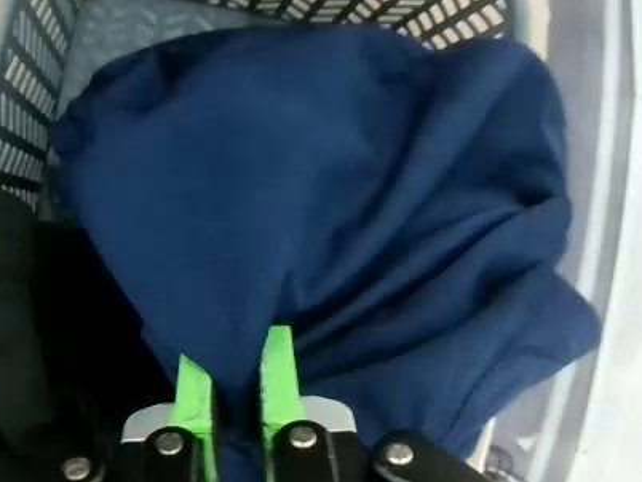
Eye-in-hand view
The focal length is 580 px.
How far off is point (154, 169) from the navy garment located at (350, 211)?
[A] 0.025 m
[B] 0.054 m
B
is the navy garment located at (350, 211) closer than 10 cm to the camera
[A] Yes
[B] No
B
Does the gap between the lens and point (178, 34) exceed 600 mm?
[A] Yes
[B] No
B
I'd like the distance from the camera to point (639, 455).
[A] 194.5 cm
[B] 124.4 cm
B
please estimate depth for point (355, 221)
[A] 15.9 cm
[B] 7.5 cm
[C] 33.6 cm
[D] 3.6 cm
A
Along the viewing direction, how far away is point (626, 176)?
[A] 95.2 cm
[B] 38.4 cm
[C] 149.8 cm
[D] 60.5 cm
C
